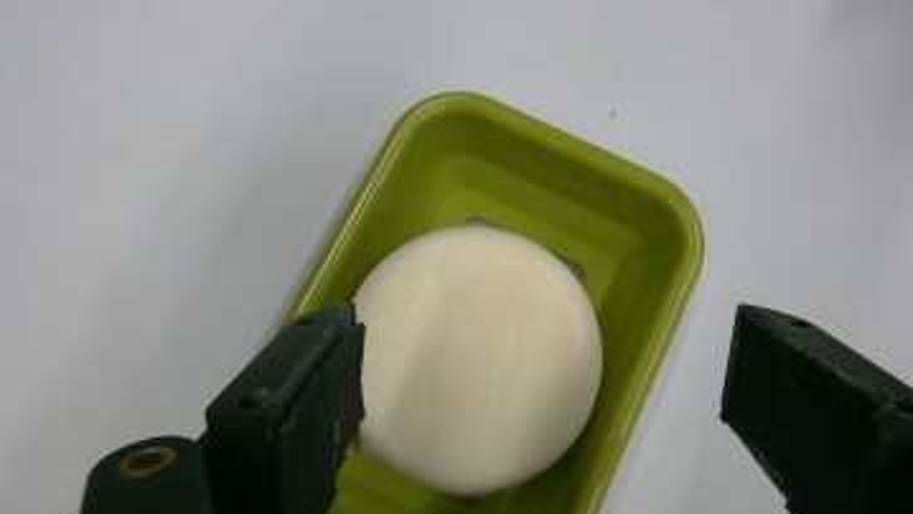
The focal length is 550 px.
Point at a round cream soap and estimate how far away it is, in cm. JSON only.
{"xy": [476, 375], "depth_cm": 12.7}
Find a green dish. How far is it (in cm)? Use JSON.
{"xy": [649, 243], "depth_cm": 16.3}
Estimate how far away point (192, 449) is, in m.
0.07
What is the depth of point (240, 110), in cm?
19.4
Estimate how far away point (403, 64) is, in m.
0.20
